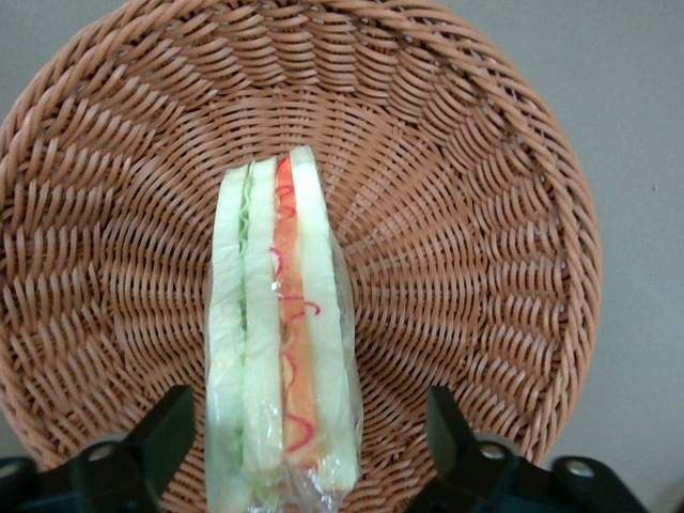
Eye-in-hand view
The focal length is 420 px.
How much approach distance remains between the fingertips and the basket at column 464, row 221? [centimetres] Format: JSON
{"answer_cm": 7.6}
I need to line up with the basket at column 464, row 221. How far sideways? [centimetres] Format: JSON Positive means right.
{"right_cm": 7.9}
